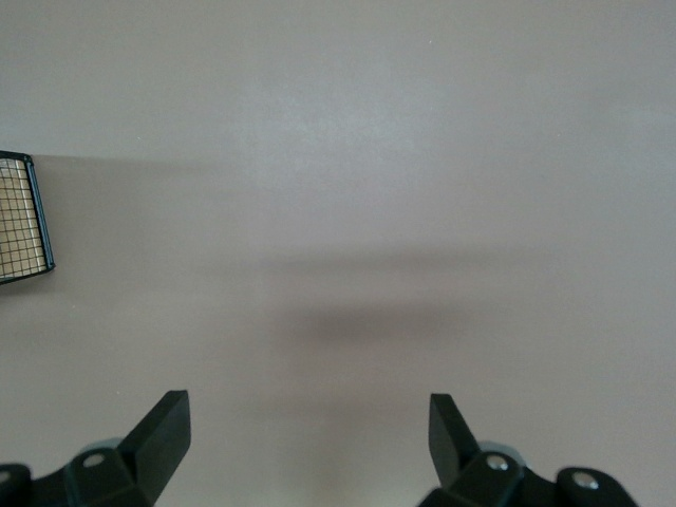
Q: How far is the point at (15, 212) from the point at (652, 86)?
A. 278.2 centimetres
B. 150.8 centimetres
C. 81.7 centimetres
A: C. 81.7 centimetres
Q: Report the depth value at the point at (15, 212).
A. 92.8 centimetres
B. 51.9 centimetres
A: B. 51.9 centimetres
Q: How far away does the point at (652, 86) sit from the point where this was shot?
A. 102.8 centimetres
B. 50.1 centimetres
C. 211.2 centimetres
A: B. 50.1 centimetres
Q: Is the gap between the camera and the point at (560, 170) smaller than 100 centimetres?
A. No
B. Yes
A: B. Yes
